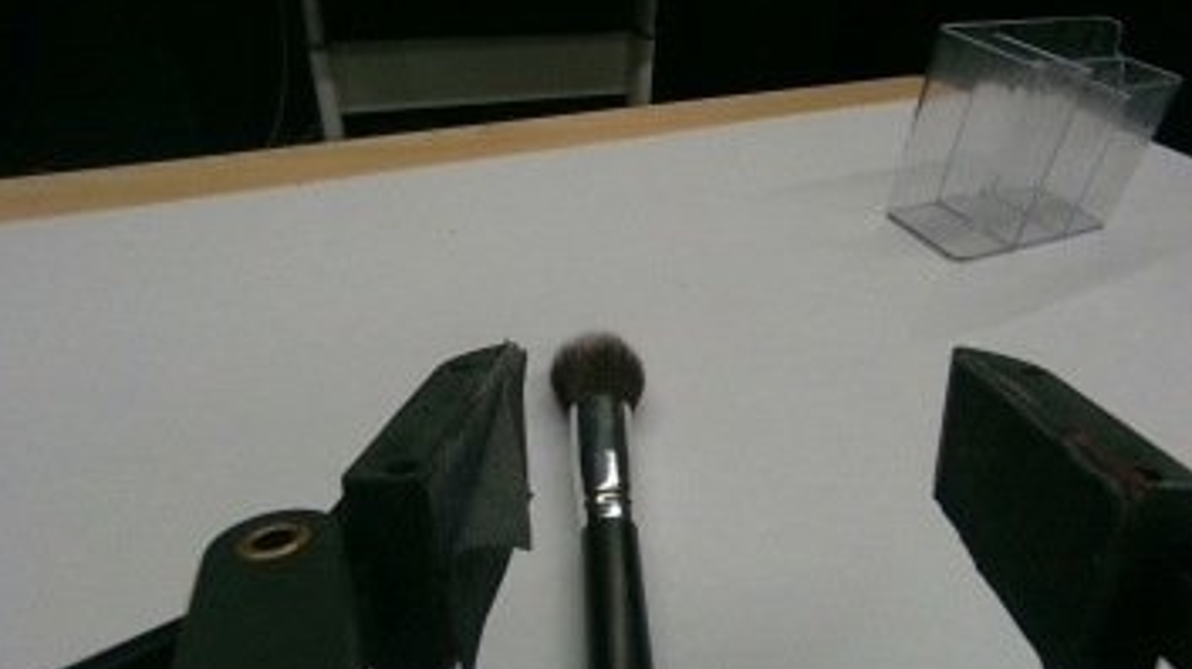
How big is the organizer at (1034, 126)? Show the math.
Actual size ~ 13.4 cm
Edge pixels: (1000, 252), (1070, 19)
Apparent size = sqrt((1070 - 1000)**2 + (252 - 19)**2) = 243 px
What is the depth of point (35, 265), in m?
0.299
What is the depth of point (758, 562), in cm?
22.0
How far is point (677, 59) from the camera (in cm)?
182.7
